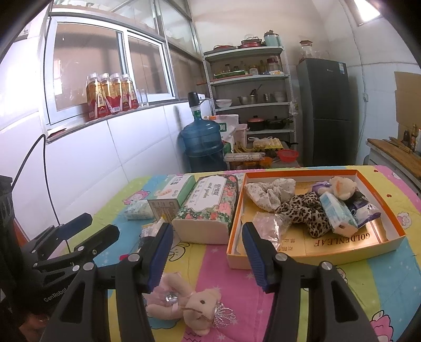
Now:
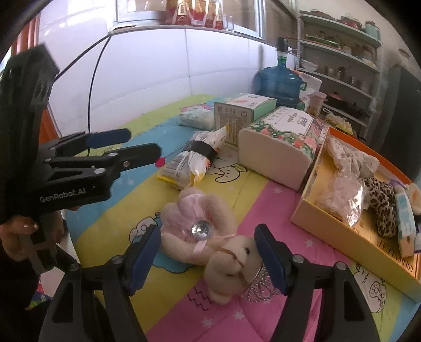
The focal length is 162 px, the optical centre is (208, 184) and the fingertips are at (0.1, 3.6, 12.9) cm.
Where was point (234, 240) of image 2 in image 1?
[192, 298]
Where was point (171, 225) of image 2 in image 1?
[152, 300]
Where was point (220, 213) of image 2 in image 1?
[177, 285]
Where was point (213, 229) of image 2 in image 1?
[178, 295]
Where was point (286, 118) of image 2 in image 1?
[202, 194]
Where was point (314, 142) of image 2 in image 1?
[228, 205]
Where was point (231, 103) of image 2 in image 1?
[160, 197]
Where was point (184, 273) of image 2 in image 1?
[175, 326]
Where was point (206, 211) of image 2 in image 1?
[169, 286]
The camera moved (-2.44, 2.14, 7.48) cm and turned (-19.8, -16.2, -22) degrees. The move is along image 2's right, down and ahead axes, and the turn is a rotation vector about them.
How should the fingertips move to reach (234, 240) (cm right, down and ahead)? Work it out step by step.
Same point in image 1: (192, 298)
Lens distortion: too large to triangulate
Depth by eye: about 10.4 cm
Right of the camera: about 1.7 cm
Down from the camera: about 3.8 cm
From the fingertips = (right, down, depth) - fingertips = (1.7, 3.8, 10.4) - (0.1, 3.6, 12.9) = (1.6, 0.2, -2.5) cm
Would the fingertips close on that exact spot? yes
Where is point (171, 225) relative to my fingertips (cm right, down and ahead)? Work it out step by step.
Same point in image 1: (152, 300)
Lens distortion: too large to triangulate
Depth by eye: about 12.5 cm
Right of the camera: about -3.0 cm
Down from the camera: about 3.3 cm
From the fingertips = (right, down, depth) - fingertips = (-3.0, 3.3, 12.5) - (0.1, 3.6, 12.9) = (-3.1, -0.3, -0.4) cm
Would the fingertips close on that exact spot? maybe
